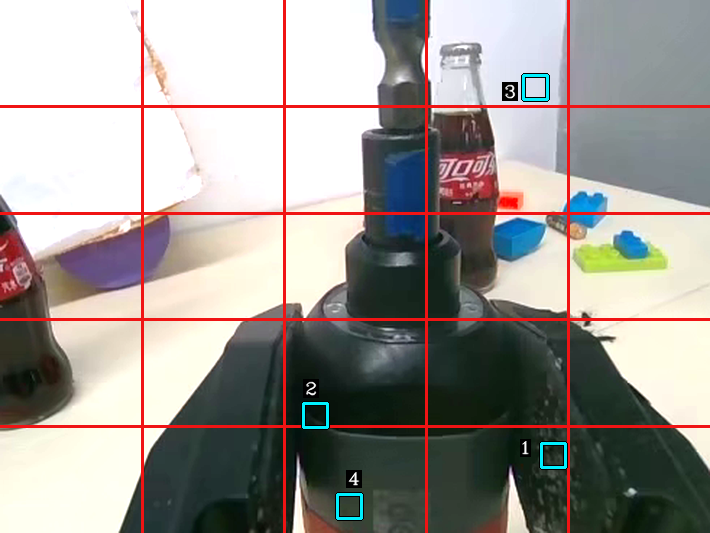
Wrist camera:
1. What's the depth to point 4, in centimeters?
8.2 cm
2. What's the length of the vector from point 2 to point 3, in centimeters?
81.9 cm
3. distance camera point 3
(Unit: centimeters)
80.7 cm
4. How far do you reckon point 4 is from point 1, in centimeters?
3.0 cm
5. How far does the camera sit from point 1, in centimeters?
7.0 cm
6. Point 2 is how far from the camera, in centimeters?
8.2 cm
